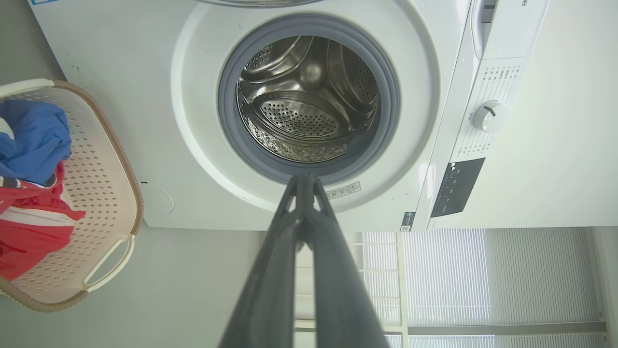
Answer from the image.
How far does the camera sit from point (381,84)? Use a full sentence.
The depth of point (381,84) is 42.0 cm.
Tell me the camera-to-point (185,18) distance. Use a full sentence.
Relative to the camera, point (185,18) sits at a depth of 36.6 cm.
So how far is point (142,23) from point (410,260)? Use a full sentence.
Measured point to point, point (142,23) and point (410,260) are 198.4 cm apart.
